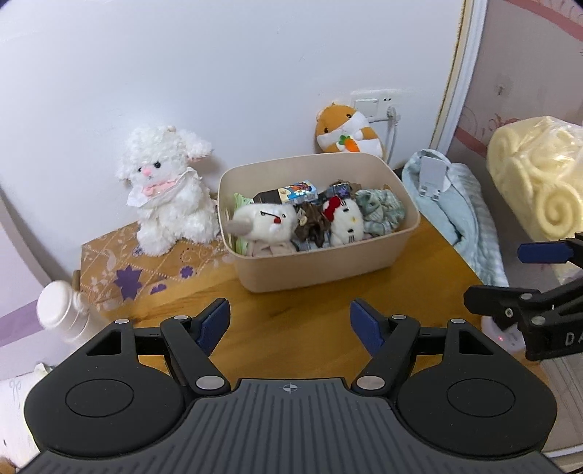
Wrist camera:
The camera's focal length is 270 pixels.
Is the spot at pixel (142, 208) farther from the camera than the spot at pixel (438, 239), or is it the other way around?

The spot at pixel (438, 239)

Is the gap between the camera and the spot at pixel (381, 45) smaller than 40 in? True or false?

True

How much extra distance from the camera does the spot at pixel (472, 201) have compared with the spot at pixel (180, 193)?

10.6 in

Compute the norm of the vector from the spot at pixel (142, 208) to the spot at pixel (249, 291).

9.0 in

